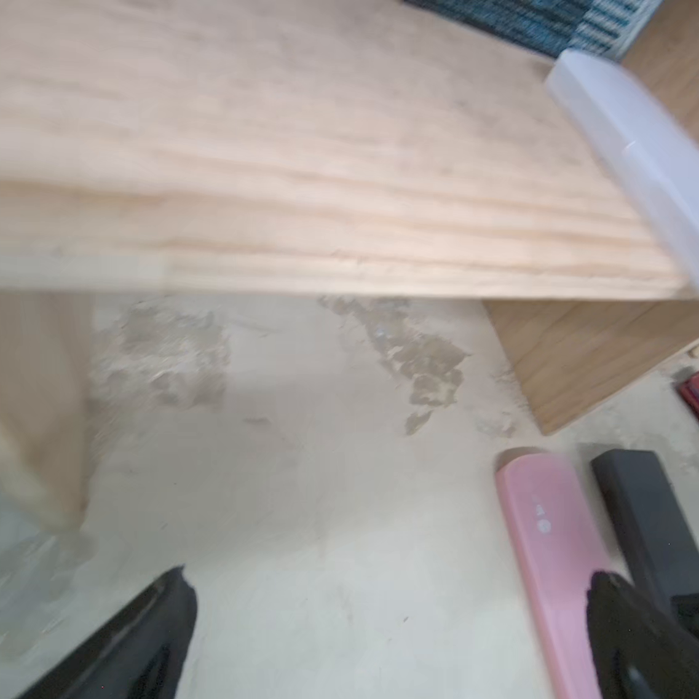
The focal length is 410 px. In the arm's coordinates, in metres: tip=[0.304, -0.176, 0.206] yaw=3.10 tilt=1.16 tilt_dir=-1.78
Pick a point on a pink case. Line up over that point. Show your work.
Pink case: pixel (559, 544)
Spot straight below the gripper: (272, 656)
Error right in the picture: about 0.208 m
Error up in the picture: about 0.073 m
Picture right, in the arm's axes = (cos(yaw), sin(yaw)) = (cos(3.10), sin(3.10)) = (-0.999, 0.042)
Picture up, in the arm's axes = (-sin(yaw), cos(yaw)) = (-0.042, -0.999)
Move = error right * picture right + error up * picture up = 0.208 * (-0.999, 0.042) + 0.073 * (-0.042, -0.999) = (-0.211, -0.064) m
New position = tip + move = (0.304, -0.176) + (-0.211, -0.064) = (0.093, -0.240) m
Distance to move = sqrt((-0.211)^2 + (-0.064)^2) = 0.220 m
Lined up before moving (within 0.02 m)? 0.220 >= 0.02, so no
